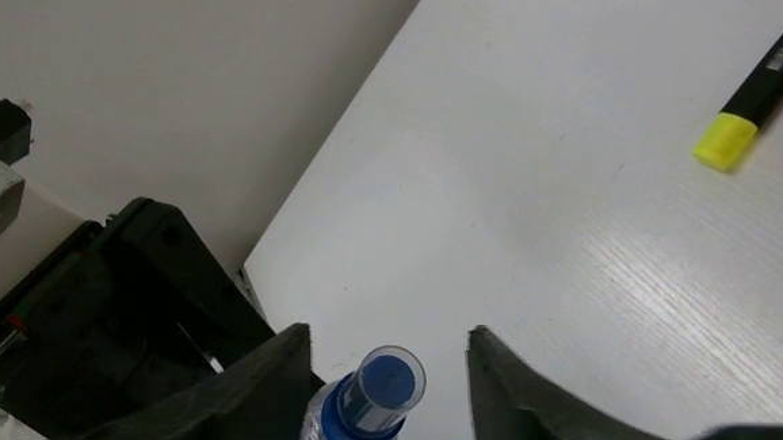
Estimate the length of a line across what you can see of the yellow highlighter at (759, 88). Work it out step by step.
Actual size: about 2.5 cm
Endpoints: (746, 79), (779, 103)
Size in the image = sqrt((779 - 746)^2 + (103 - 79)^2) = 41 px
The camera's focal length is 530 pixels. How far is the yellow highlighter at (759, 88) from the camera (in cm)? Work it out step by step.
Distance = focal length * actual size / size in the image = 530 * 2.5 / 41 = 32.3 cm
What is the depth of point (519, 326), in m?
0.425
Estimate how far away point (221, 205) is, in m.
0.737
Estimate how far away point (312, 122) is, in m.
0.726
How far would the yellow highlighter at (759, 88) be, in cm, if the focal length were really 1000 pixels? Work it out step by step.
Distance = focal length * actual size / size in the image = 1000 * 2.5 / 41 = 61.0 cm
